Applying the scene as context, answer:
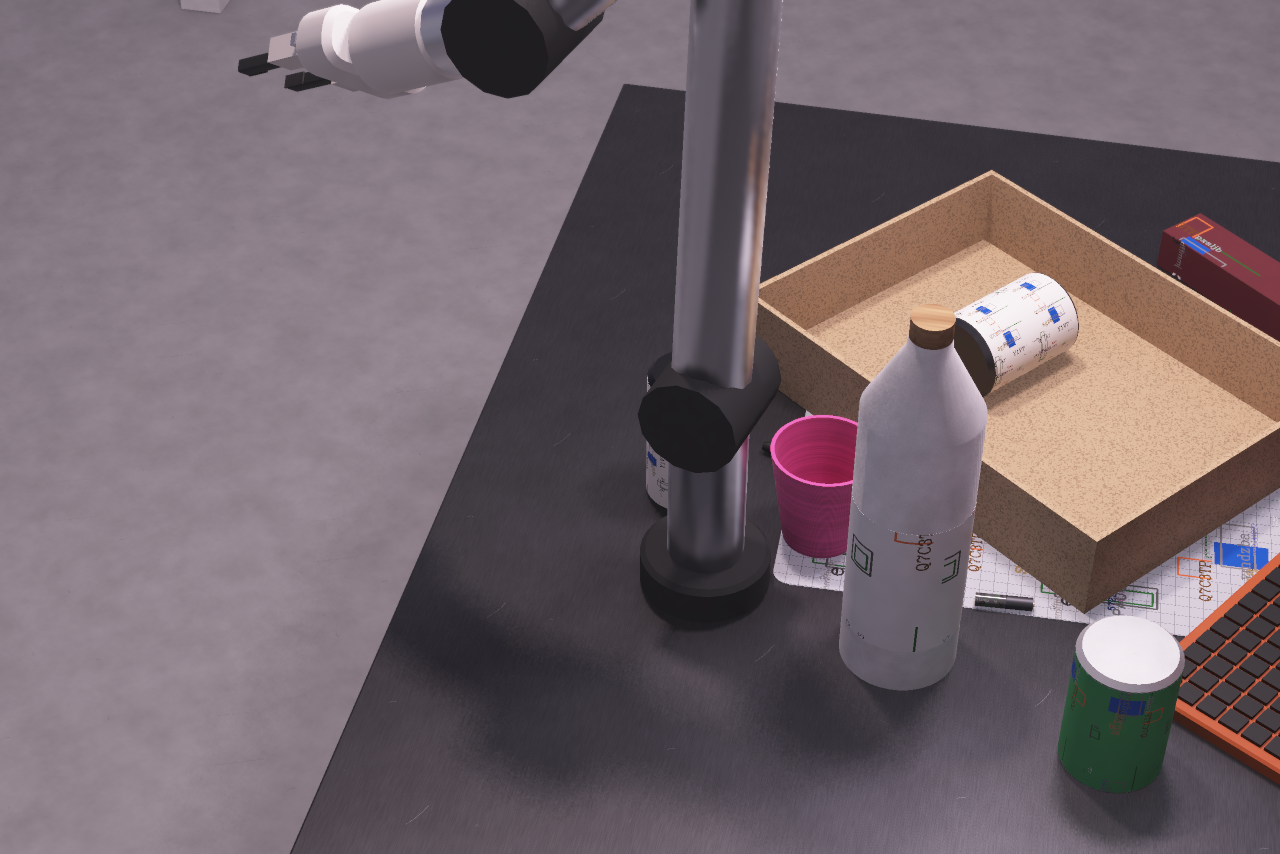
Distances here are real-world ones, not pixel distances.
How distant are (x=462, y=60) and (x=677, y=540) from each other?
44.0 cm

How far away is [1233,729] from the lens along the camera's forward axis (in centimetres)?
163.2

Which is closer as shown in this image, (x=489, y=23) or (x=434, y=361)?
(x=489, y=23)

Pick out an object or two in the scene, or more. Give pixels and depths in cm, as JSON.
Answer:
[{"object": "bottle", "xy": [912, 510], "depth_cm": 157.0}, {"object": "can", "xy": [1120, 703], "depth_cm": 154.5}]

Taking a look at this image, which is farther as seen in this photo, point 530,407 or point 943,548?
point 530,407

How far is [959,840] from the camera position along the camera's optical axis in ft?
5.16

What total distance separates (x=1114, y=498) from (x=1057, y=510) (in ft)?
0.45

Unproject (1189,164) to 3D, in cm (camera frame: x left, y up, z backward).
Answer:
(-53.6, 25.6, -222.7)

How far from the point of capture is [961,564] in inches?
63.97

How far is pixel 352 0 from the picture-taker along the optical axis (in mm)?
4104

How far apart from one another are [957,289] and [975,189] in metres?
0.09

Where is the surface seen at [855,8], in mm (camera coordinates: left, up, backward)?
(-386, 750, -4090)

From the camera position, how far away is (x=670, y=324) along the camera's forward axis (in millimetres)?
2024

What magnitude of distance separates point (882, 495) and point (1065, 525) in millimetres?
212

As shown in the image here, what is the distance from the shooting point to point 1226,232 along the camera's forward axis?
2.07 m

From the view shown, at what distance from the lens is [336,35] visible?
1.54 m

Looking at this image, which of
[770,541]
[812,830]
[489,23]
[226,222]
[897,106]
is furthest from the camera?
[897,106]

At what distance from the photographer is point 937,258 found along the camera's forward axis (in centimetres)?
208.7
